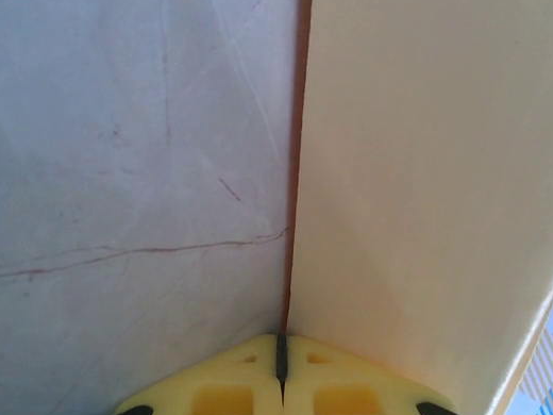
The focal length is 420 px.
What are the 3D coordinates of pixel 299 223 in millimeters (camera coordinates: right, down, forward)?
(4, 3, 72)

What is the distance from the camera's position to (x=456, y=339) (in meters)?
0.065

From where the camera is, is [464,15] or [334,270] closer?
[464,15]

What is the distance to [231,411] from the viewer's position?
0.225 feet

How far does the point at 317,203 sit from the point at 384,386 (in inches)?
1.23

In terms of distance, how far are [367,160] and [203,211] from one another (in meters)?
0.025

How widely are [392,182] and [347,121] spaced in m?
0.011

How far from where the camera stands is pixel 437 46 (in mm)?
52

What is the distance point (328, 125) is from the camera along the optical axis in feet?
0.206

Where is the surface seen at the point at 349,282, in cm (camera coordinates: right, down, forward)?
(1.2, 1.3, 7.2)

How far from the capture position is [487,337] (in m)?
0.063

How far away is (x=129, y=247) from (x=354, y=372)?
0.044 m

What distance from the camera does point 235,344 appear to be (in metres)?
0.079

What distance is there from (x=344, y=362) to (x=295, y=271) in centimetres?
1.8

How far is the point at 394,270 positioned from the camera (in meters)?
0.067

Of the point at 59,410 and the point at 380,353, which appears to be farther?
the point at 380,353

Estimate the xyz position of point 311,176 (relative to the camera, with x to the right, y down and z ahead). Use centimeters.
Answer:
(0.6, -0.5, 6.7)

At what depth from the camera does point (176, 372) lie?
0.231ft

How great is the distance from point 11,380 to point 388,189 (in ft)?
0.178

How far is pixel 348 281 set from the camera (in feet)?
0.235

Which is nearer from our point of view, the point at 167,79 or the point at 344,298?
the point at 167,79
